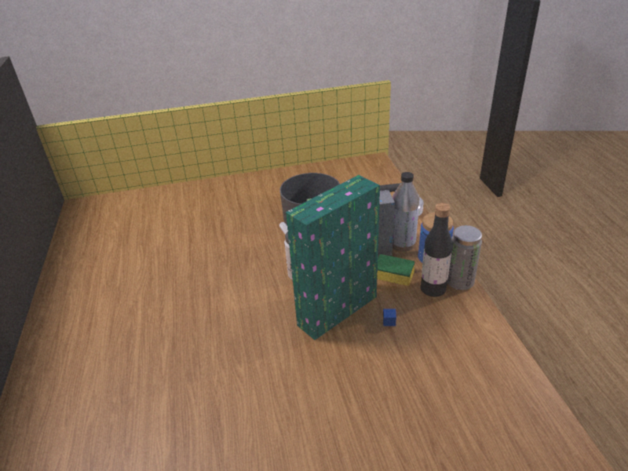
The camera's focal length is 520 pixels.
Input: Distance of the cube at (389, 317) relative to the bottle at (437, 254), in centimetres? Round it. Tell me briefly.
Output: About 17 centimeters apart.
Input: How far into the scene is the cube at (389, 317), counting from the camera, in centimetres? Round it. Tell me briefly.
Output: About 112 centimeters.
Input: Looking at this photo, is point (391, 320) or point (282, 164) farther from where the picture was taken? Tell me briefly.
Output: The more distant is point (282, 164).
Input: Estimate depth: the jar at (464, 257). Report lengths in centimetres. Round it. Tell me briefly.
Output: I'd estimate 115 centimeters.
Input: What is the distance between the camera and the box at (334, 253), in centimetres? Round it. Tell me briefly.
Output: Around 103 centimeters.
